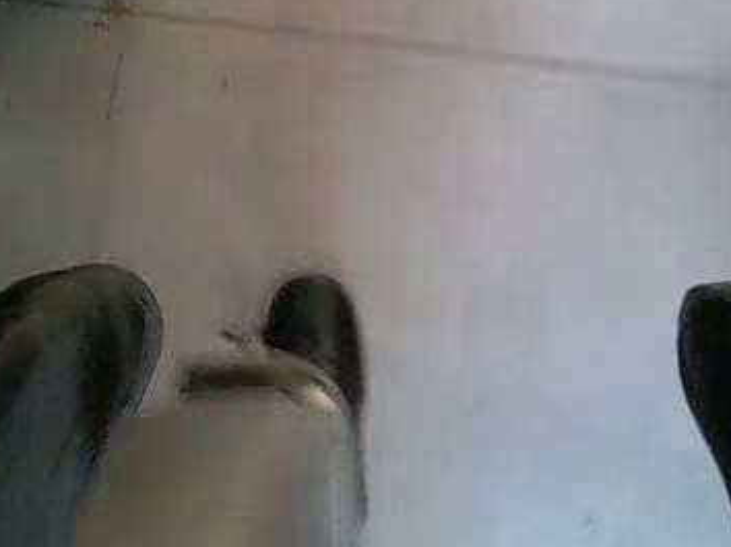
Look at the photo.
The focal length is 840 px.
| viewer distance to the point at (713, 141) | 24.2 in |
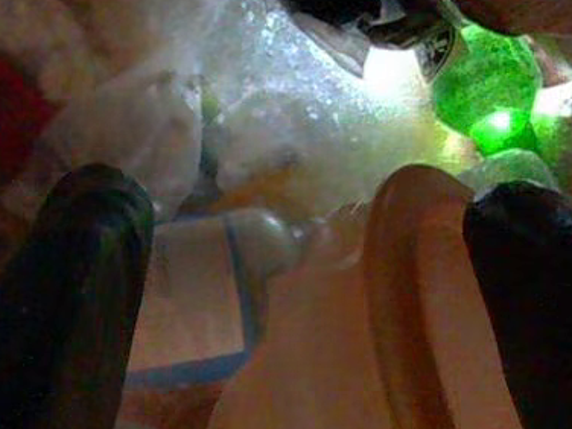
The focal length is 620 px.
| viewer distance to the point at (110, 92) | 12.7 in |
